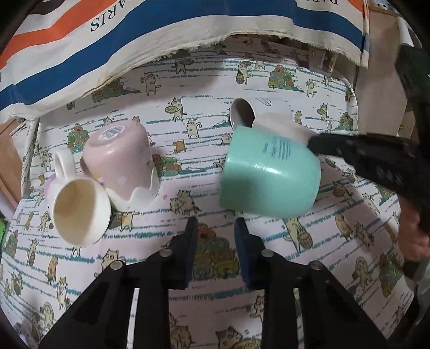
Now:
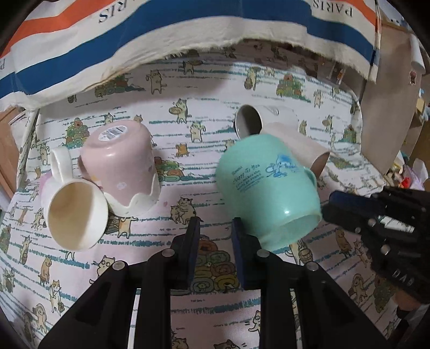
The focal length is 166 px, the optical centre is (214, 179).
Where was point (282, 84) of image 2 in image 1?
[274, 76]
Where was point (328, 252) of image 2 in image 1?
[328, 235]
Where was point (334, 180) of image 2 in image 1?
[332, 166]
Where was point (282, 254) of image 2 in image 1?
[281, 238]
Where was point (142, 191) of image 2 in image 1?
[141, 185]
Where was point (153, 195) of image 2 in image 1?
[153, 188]
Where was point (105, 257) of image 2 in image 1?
[109, 250]
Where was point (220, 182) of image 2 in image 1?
moved
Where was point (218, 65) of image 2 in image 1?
[209, 62]
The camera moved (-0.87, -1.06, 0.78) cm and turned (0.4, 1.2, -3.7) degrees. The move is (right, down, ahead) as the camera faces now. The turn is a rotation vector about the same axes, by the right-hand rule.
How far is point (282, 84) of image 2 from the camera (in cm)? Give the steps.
Same point in image 1: (274, 76)
Lens distortion: too large to triangulate
Depth by eye ≈ 30.5 cm
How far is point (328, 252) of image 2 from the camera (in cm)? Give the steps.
Same point in image 1: (328, 235)
Lens distortion: too large to triangulate
Depth by eye ≈ 15.1 cm
